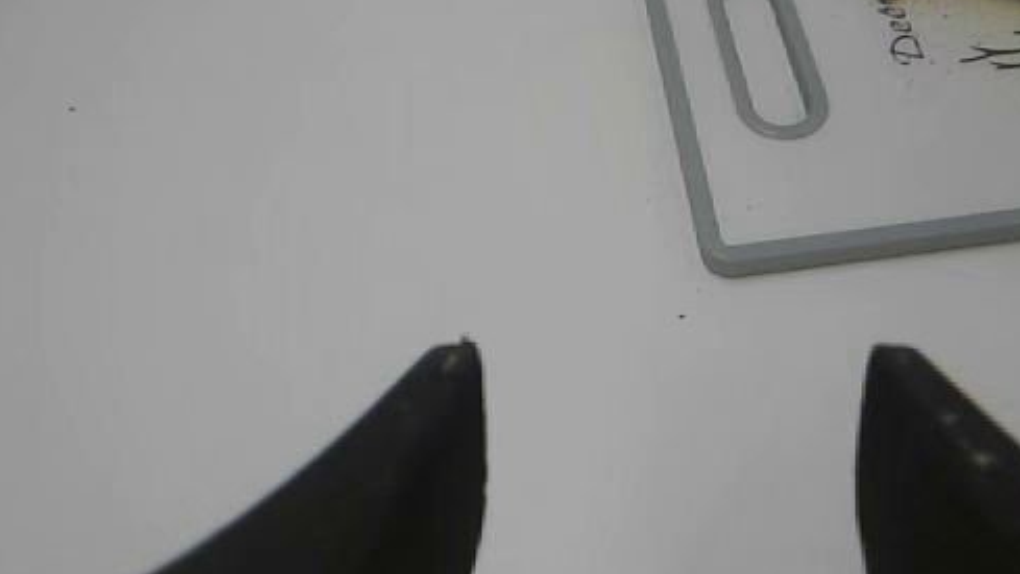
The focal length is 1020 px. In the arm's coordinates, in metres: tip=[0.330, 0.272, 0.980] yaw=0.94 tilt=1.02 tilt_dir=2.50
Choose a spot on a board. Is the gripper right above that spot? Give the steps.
Board: at (668, 57)
Where the gripper would land: below the picture
Gap right in the picture: about 0.008 m
Gap up in the picture: about 0.267 m
Picture right, in the arm's axes = (cos(yaw), sin(yaw)) = (cos(0.94), sin(0.94)) = (0.590, 0.808)
Picture up, in the arm's axes = (-sin(yaw), cos(yaw)) = (-0.808, 0.590)
Move = gap right * picture right + gap up * picture up = 0.008 * (0.590, 0.808) + 0.267 * (-0.808, 0.590) = (-0.211, 0.164) m
New position = tip + move = (0.330, 0.272) + (-0.211, 0.164) = (0.119, 0.436) m
Length of the move = sqrt((-0.211)^2 + 0.164^2) = 0.267 m
Lined up (within 0.02 m)? 0.267 >= 0.02, so no
